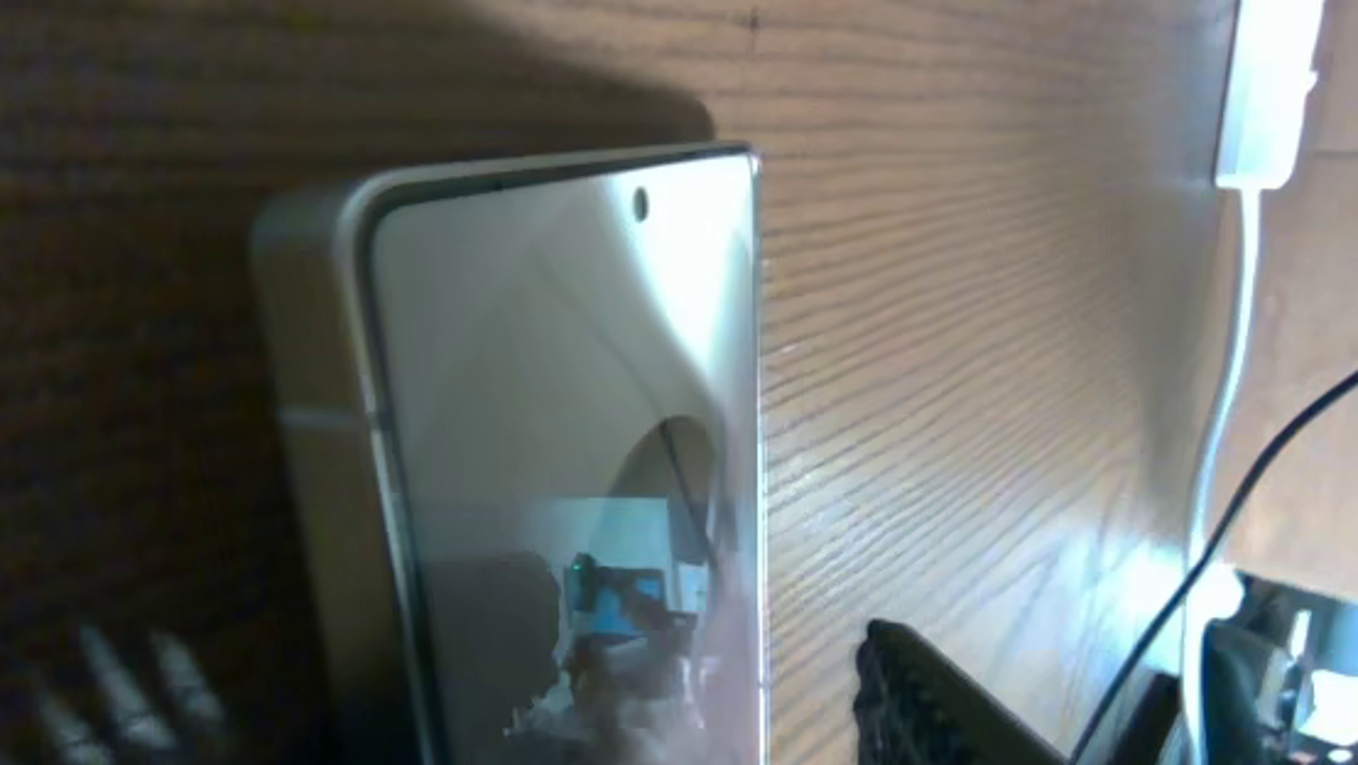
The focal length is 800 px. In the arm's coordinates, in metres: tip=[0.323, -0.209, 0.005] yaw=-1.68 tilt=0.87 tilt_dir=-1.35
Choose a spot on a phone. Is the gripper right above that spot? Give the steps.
Phone: pixel (511, 300)
Where the gripper would land: (627, 648)
Gap right in the picture ≈ -0.017 m
Gap up in the picture ≈ 0.045 m
Picture right, in the arm's axes = (cos(yaw), sin(yaw)) = (cos(-1.68), sin(-1.68)) = (-0.109, -0.994)
Picture up, in the arm's axes = (-sin(yaw), cos(yaw)) = (0.994, -0.109)
Move = gap right × picture right + gap up × picture up = -0.017 × (-0.109, -0.994) + 0.045 × (0.994, -0.109) = (0.047, 0.012) m
New position = tip + move = (0.323, -0.209) + (0.047, 0.012) = (0.370, -0.197) m
Distance to move = √(0.047² + 0.012²) = 0.049 m
Lined up (within 0.02 m)? 0.049 ≥ 0.02, so no
